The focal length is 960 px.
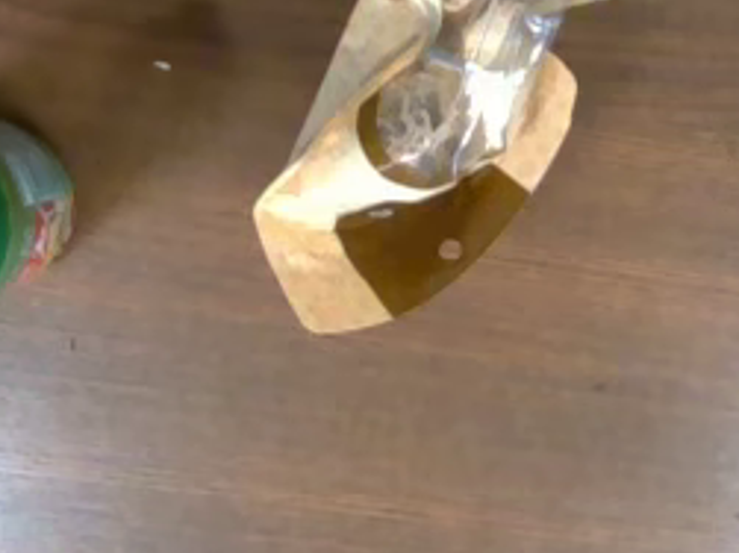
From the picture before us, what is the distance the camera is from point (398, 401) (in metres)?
0.39

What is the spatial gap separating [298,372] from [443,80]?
0.14 m

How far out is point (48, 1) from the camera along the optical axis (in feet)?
1.21

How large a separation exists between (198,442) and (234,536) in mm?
42

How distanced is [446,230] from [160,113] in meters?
0.12

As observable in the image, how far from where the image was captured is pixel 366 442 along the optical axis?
0.39 m

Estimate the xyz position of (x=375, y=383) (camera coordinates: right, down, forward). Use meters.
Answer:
(0.003, 0.042, 0.386)

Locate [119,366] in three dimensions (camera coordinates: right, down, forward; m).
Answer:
(-0.099, 0.035, 0.394)

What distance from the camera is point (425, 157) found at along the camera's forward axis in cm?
30.8

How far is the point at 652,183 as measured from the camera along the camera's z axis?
36.0 cm

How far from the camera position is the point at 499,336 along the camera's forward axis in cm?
37.8

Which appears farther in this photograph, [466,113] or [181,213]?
[181,213]

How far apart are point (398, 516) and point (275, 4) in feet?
0.68

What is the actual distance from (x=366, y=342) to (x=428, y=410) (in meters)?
0.04

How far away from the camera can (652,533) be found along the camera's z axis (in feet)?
1.27

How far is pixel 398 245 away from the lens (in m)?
0.34

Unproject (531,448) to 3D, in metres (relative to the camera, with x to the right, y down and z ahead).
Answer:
(0.065, 0.068, 0.385)

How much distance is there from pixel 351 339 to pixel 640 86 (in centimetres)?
14.9

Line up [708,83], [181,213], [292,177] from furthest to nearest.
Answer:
[181,213] > [708,83] > [292,177]

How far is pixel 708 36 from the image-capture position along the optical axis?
348 mm

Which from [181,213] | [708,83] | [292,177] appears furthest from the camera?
[181,213]

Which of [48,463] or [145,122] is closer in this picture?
[145,122]

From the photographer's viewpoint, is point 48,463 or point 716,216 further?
point 48,463
